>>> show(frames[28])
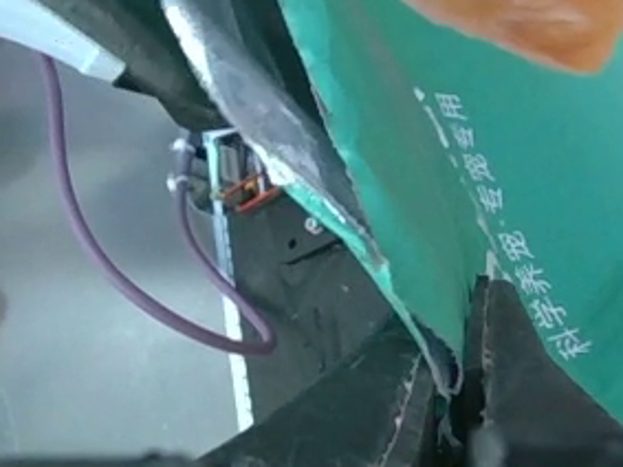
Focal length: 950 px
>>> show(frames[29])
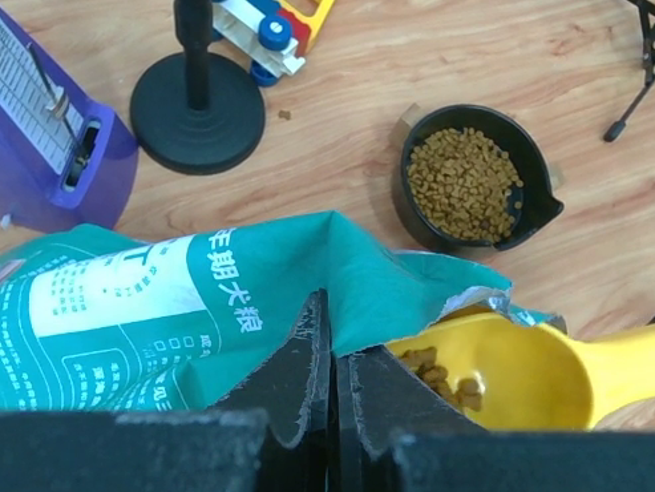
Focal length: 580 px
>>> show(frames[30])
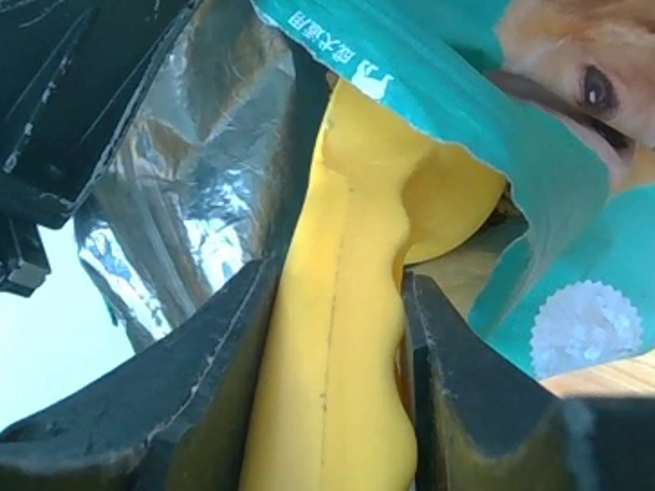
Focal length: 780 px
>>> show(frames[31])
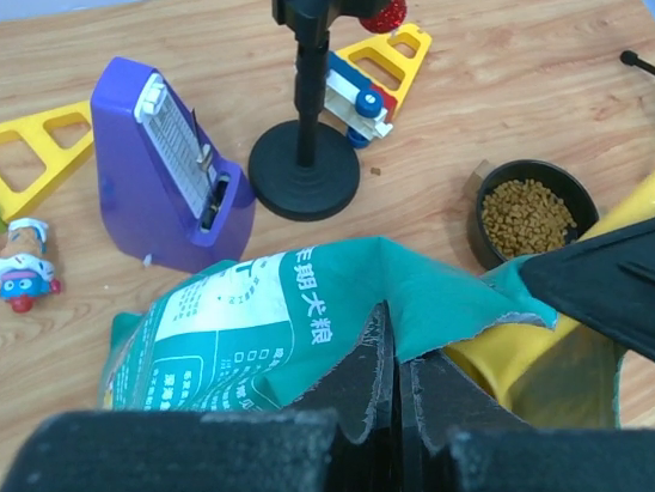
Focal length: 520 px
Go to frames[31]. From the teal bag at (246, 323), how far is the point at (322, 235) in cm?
Just about 34.2 centimeters.
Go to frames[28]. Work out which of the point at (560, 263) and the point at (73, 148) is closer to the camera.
Closer: the point at (560, 263)
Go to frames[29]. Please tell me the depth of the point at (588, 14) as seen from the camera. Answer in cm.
59.5 centimeters or so.
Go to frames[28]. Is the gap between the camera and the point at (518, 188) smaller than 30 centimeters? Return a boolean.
true
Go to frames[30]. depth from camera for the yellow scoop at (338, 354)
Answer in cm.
I'd estimate 10.7 centimeters.
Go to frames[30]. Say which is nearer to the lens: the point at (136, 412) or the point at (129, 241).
It's the point at (136, 412).
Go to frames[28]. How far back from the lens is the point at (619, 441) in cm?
About 3.3 centimeters from the camera.
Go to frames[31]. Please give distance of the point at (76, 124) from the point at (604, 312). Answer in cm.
My estimate is 51.1 centimeters.
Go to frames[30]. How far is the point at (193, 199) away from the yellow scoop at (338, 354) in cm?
Roughly 12.3 centimeters in a straight line.
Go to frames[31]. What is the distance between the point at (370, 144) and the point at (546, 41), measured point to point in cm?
About 28.8 centimeters, straight-line.
